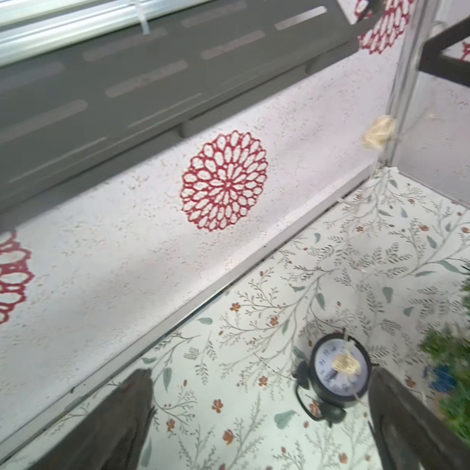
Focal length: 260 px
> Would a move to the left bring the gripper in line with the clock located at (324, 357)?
no
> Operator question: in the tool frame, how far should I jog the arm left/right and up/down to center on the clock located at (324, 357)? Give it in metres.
0.084 metres to the right and 0.235 metres down
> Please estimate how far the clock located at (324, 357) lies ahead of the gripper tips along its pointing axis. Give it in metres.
0.200 metres
